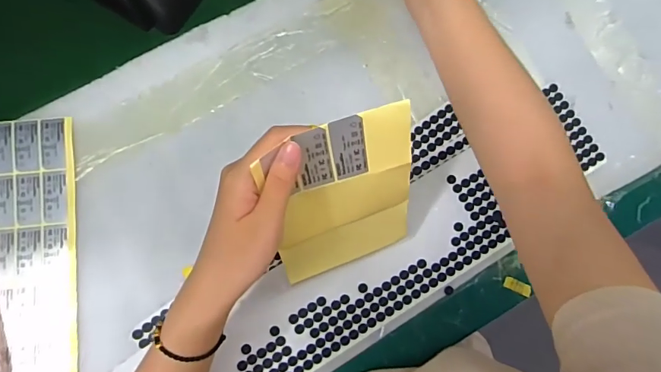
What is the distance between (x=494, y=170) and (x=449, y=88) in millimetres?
87

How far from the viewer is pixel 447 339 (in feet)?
1.470

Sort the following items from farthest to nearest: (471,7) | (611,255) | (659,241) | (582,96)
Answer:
1. (659,241)
2. (582,96)
3. (471,7)
4. (611,255)

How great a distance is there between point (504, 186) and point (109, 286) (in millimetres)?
392

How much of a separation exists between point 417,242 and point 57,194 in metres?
0.379

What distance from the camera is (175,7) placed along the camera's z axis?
1.555 feet

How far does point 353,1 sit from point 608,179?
1.147 ft

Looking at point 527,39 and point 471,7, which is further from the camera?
point 527,39

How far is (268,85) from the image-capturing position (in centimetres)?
46.8

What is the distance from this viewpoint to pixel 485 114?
0.371 m

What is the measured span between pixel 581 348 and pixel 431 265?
7.95 inches

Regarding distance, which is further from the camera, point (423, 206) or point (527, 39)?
point (527, 39)

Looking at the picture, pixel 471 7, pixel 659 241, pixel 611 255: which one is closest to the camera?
pixel 611 255

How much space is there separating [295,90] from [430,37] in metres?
0.154

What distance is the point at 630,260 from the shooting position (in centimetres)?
29.9

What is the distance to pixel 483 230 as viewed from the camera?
0.455m

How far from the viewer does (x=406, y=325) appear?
0.447m

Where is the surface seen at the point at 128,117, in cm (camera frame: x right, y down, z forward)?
(-21.6, -7.3, 45.6)

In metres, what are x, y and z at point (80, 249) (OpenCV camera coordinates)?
(-0.256, 0.065, 0.436)

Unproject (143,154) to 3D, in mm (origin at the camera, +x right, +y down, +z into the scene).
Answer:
(-197, -34, 451)

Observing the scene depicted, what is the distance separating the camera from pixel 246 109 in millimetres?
464

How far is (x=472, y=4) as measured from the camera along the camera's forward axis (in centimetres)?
37.0

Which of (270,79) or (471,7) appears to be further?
(270,79)
